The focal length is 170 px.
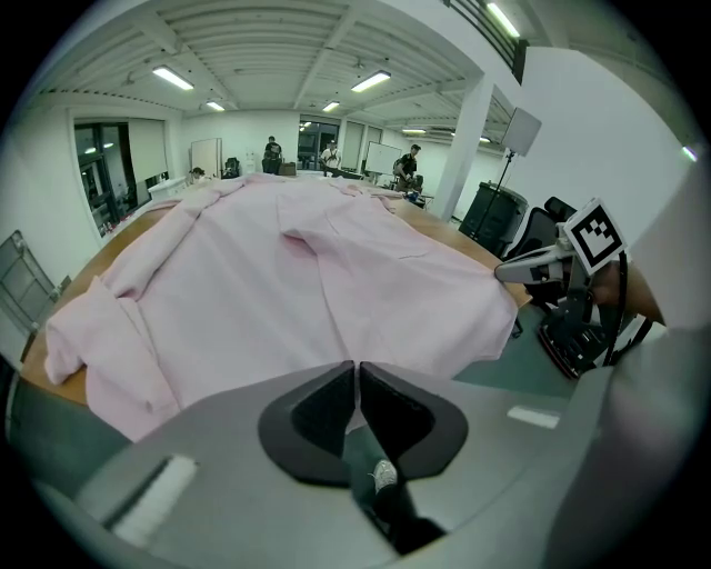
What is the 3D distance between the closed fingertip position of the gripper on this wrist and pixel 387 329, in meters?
0.04

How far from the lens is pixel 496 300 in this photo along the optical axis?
0.19 meters

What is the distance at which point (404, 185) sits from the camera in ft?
11.69

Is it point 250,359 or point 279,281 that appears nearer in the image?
point 250,359

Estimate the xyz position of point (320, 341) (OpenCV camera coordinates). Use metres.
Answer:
(-0.026, 0.048, 0.128)

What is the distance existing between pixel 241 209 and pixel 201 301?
276 mm

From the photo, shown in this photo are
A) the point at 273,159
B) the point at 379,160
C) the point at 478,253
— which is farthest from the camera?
the point at 379,160

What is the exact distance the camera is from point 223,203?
34.2 cm

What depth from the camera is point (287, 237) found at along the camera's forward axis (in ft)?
0.79

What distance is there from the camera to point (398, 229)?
0.33 meters

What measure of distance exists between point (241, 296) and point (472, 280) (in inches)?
11.56

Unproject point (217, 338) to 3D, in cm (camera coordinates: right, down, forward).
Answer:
(-11.0, 4.6, 11.0)

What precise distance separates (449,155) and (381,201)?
208.5cm

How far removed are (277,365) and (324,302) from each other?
7.1 cm

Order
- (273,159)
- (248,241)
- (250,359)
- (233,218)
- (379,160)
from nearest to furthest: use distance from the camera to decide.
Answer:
(250,359) < (248,241) < (233,218) < (273,159) < (379,160)

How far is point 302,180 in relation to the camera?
0.64m

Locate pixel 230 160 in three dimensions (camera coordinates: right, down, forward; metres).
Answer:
(-4.035, -3.981, 4.059)

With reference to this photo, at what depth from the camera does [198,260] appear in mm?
172

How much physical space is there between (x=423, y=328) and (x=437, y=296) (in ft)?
0.15

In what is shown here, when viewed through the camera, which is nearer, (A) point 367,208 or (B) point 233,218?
(B) point 233,218

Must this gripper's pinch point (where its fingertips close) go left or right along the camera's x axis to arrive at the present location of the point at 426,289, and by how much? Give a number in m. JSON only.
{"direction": "right", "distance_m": 0.071}

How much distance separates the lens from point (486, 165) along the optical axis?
355.0 cm

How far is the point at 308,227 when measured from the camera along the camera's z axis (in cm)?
27.6

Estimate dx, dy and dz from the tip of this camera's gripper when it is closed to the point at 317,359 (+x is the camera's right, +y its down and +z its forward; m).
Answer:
(-0.036, 0.008, 0.014)

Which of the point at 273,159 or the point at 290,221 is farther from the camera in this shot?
the point at 273,159
